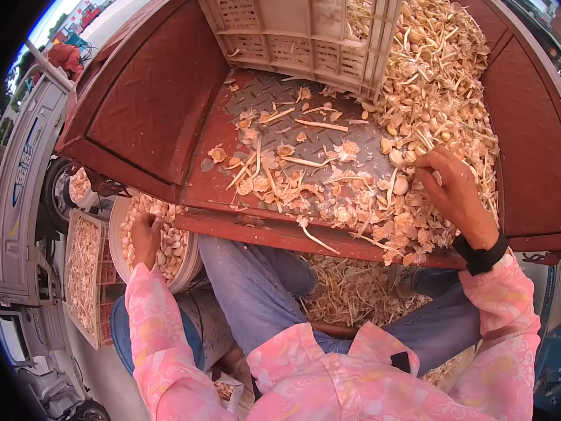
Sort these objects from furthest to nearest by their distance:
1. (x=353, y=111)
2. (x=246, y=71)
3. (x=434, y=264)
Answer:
(x=246, y=71) > (x=353, y=111) > (x=434, y=264)

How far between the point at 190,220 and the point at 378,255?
305mm

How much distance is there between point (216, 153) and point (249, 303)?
0.869ft

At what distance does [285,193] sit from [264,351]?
0.295 metres

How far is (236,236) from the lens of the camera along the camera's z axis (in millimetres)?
329

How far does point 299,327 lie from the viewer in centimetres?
36.4

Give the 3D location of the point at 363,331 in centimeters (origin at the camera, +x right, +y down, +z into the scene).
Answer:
(15.5, 23.3, 34.5)

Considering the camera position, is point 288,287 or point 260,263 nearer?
point 260,263

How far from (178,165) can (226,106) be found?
15.3 cm

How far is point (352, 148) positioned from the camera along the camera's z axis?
33.0 cm

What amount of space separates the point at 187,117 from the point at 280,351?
17.64 inches

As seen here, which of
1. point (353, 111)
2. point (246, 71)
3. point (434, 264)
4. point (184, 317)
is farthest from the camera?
point (184, 317)

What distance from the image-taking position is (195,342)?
41.1cm

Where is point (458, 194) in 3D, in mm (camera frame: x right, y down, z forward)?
(207, -20, 188)

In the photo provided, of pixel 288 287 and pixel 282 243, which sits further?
pixel 288 287

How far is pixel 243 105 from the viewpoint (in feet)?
1.226

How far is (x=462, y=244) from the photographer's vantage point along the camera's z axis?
0.729 feet

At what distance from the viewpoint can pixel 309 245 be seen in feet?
1.040

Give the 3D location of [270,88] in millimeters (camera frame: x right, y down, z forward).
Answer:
(-24, -240, 376)

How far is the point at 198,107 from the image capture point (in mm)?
333

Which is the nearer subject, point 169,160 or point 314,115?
point 169,160

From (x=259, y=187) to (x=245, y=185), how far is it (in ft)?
0.073

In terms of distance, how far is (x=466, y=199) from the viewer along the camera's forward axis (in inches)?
7.20
